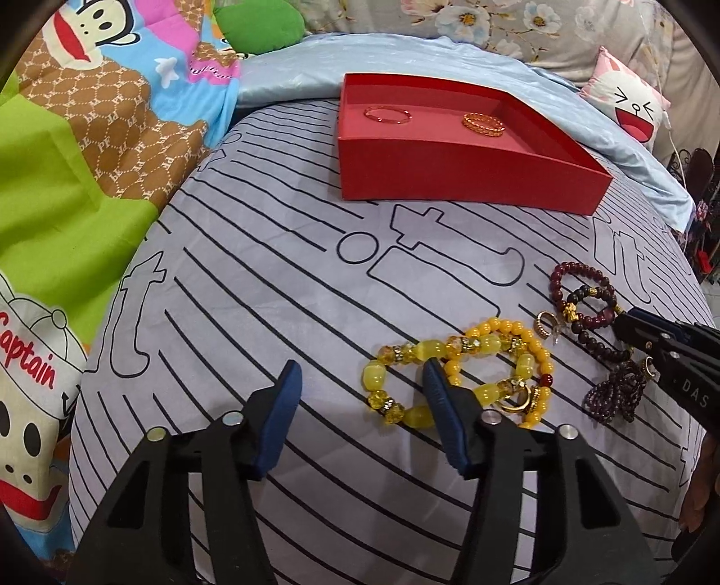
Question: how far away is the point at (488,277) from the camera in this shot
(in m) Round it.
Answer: Estimated at 0.15 m.

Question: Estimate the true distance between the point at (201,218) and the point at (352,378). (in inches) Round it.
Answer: It's about 6 in.

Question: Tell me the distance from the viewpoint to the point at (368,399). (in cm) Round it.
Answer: It's 12 cm away.

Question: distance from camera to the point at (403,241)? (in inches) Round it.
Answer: It's about 7 in away.

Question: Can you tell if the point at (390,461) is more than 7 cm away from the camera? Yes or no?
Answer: yes

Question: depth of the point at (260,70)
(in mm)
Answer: That's 356 mm.

